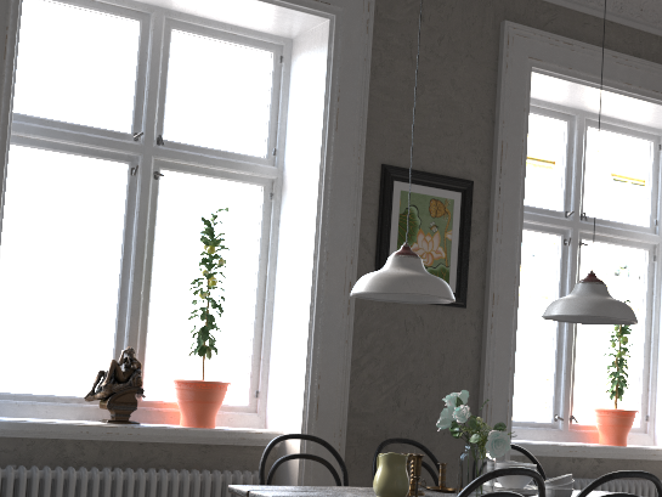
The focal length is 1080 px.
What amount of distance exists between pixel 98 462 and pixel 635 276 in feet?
25.8

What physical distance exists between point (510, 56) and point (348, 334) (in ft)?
5.45

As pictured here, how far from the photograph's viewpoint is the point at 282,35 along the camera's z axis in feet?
17.0

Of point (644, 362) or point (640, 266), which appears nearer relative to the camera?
point (644, 362)

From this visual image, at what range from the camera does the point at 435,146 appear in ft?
16.9

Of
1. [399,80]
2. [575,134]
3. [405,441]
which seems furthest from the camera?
[575,134]

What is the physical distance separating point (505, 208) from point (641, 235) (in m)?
1.37

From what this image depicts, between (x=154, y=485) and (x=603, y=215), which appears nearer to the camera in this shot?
(x=154, y=485)

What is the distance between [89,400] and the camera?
14.8 ft

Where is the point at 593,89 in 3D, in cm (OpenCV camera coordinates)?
(137, -83, 568)

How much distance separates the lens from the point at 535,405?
10.4 meters

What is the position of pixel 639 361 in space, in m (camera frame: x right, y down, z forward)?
(1.81, 0.66, 6.27)

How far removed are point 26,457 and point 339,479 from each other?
1.28 meters

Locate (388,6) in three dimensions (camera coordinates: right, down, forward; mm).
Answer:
(265, -1118, 5066)

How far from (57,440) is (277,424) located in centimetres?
101

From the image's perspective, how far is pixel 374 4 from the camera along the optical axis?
503cm

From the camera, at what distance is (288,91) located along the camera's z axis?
519 cm

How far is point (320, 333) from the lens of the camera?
472 cm

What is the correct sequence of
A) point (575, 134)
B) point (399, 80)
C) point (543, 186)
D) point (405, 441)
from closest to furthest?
point (405, 441) < point (399, 80) < point (575, 134) < point (543, 186)

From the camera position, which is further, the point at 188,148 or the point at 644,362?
the point at 644,362

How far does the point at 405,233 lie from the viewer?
197 inches

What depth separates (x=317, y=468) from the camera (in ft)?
15.3

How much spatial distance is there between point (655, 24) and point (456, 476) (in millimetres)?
2710
